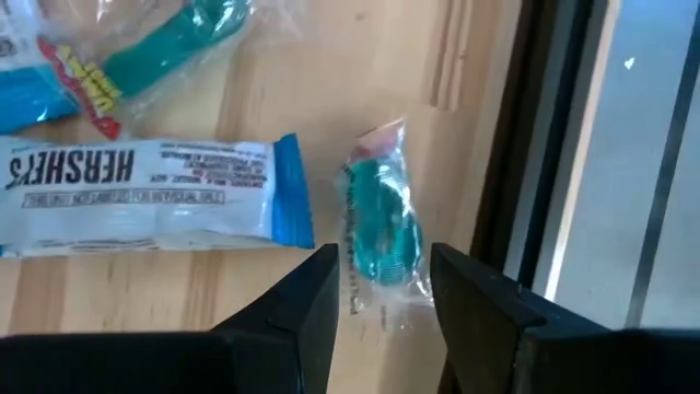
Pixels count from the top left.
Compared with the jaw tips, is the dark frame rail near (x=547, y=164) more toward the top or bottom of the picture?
The dark frame rail near (x=547, y=164) is nearer the top of the picture than the jaw tips.

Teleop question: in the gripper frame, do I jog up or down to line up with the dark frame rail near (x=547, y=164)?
In the gripper frame, the vertical direction toward the dark frame rail near (x=547, y=164) is up.

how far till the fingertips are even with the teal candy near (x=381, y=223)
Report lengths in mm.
The remaining forward travel before the fingers are even with the teal candy near (x=381, y=223) is 8 millimeters.

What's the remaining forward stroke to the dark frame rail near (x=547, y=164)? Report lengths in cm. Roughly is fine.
Counting only the direction the gripper points, the dark frame rail near (x=547, y=164) is ahead of the jaw tips by 2 centimeters.

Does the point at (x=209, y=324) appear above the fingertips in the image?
No.

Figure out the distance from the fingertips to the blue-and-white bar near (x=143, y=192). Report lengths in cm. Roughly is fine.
The Euclidean distance from the gripper fingertips to the blue-and-white bar near (x=143, y=192) is 7 centimeters.

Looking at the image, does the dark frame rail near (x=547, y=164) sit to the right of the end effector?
yes

